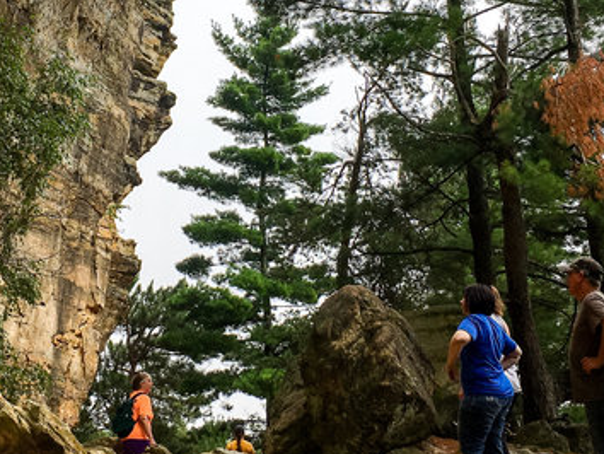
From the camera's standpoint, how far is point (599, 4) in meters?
13.5

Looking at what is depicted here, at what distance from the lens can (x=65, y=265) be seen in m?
15.9

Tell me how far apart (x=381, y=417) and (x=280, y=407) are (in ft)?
5.59

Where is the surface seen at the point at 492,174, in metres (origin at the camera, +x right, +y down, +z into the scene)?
(3.33, -0.96, 16.18)

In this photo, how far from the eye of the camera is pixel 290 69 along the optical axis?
16109 millimetres

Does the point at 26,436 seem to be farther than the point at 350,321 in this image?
No

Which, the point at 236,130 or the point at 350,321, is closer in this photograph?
the point at 350,321

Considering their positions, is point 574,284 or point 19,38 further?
point 19,38

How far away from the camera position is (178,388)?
2523 centimetres

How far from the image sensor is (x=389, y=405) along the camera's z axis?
12.0 m

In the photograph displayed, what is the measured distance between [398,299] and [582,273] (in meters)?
10.7

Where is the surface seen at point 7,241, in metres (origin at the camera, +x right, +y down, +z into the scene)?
(-3.95, 0.20, 11.70)

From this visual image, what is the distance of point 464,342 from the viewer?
650 cm

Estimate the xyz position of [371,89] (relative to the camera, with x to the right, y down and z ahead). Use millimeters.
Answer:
(1254, -2541, 16409)

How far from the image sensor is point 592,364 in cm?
597

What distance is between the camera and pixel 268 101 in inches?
1192

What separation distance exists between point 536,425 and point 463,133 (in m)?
4.77

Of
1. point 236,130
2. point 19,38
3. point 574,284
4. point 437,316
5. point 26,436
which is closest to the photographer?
point 574,284

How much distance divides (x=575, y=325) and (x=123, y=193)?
44.5ft

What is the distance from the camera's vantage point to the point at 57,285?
1561 cm

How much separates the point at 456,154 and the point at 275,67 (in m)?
16.8

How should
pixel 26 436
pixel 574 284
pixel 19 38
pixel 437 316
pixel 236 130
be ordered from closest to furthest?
1. pixel 574 284
2. pixel 26 436
3. pixel 19 38
4. pixel 437 316
5. pixel 236 130

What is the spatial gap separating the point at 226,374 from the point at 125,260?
6.70 meters
